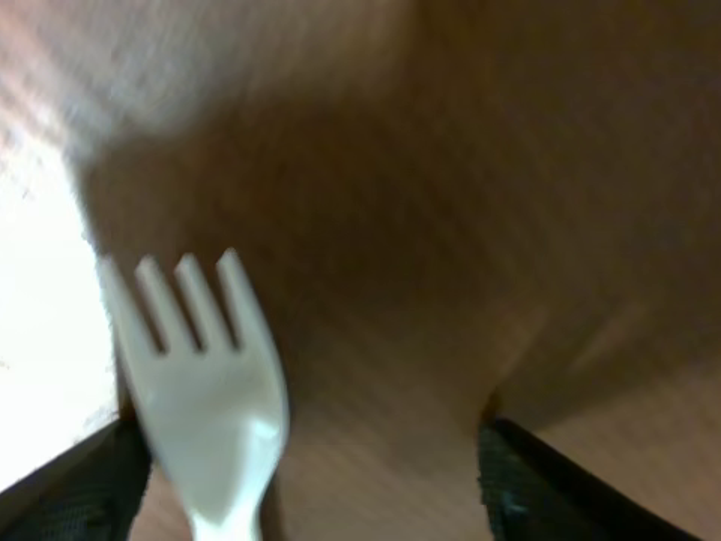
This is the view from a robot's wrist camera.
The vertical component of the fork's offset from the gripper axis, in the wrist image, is 0.016 metres up.
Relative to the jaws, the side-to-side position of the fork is 0.017 metres left.
